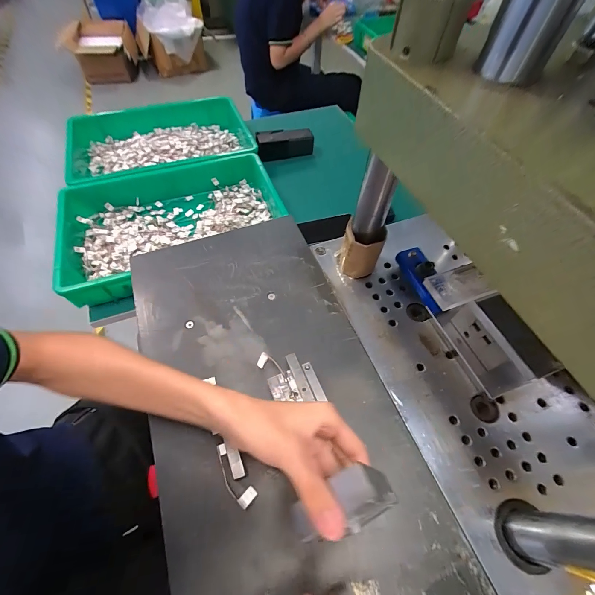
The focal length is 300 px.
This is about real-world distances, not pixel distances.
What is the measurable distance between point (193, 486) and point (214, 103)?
0.876 meters

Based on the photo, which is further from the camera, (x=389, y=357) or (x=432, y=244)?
(x=432, y=244)

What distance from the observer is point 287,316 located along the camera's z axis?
1.522 ft

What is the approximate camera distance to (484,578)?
0.999 ft

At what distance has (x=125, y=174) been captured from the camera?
2.280ft

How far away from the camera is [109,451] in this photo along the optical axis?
0.476 metres

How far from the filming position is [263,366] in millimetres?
417

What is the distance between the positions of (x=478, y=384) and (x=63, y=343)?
52.5 cm

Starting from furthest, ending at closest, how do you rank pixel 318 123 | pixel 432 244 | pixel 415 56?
pixel 318 123 > pixel 432 244 > pixel 415 56

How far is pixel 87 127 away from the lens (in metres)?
0.802

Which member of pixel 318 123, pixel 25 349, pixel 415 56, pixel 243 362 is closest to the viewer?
pixel 415 56

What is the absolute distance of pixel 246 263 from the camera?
1.717 feet

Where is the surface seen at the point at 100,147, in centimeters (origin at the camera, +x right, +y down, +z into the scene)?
(-53.2, -40.6, 81.3)

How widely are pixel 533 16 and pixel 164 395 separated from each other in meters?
0.428

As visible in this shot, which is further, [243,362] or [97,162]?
[97,162]

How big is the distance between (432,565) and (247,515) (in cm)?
19.9

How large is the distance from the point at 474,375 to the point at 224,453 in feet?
1.140

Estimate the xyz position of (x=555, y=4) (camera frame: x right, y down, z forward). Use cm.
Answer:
(17.2, -19.5, 20.1)

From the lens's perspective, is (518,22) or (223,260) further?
(223,260)

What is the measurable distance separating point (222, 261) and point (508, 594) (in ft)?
1.780

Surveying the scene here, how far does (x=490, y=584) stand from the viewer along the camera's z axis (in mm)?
303

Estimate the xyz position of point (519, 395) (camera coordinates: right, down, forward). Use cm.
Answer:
(29.9, 13.2, 40.6)

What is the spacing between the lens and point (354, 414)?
388mm
